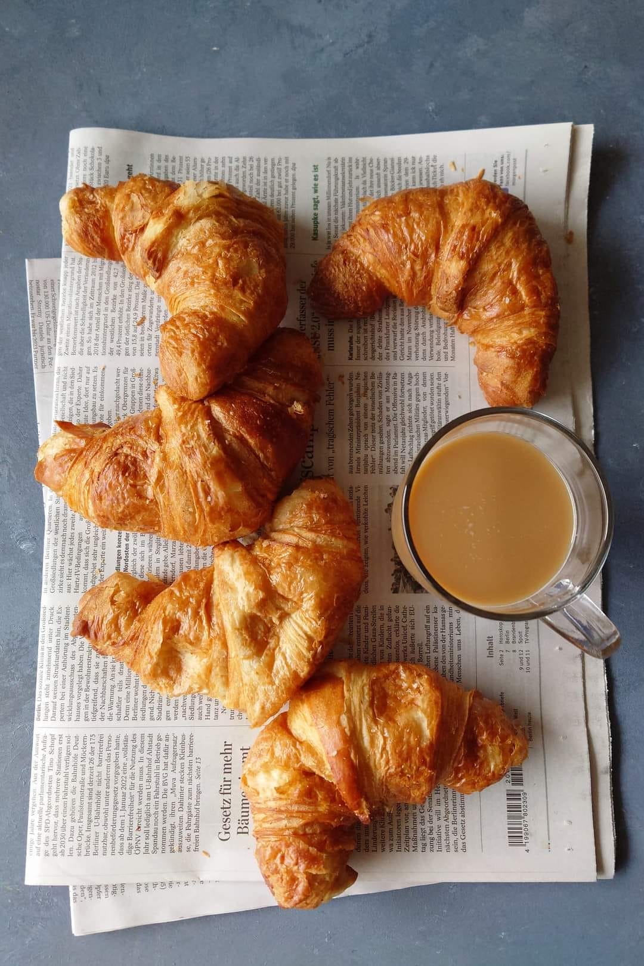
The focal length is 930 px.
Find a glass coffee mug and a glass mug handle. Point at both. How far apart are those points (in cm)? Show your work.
Glass coffee mug: pixel (584, 539), depth ≈ 41.3 cm
Glass mug handle: pixel (585, 627), depth ≈ 40.9 cm
Offset in the image plane ≈ 3.8 cm
Depth offset = 41.3 − 40.9 = 0.4 cm
Straight-line distance = √(offset in the image plane² + depth offset²) = √(3.8² + 0.4²) = 3.8 cm
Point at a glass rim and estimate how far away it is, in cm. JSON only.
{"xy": [595, 470], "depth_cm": 39.9}
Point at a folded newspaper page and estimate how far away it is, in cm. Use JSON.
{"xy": [369, 437], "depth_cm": 46.1}
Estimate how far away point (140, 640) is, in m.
0.422
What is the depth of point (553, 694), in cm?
45.4
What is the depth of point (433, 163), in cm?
47.0
